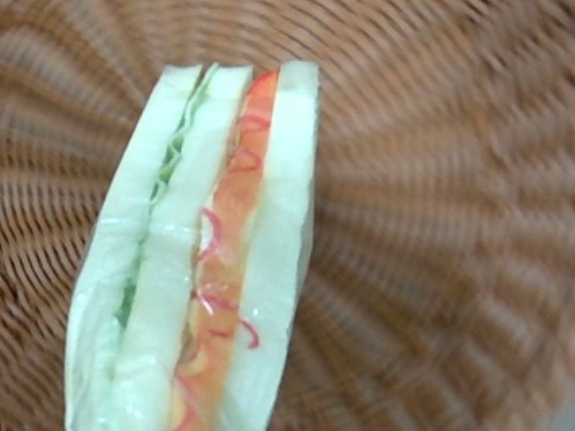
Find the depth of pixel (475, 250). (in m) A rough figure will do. 0.26 metres
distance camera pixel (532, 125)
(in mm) 237 millimetres
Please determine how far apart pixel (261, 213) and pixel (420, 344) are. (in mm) 137 millimetres
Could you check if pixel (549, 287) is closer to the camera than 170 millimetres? nope
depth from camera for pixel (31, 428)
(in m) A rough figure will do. 0.25 metres
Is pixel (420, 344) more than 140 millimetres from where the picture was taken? yep
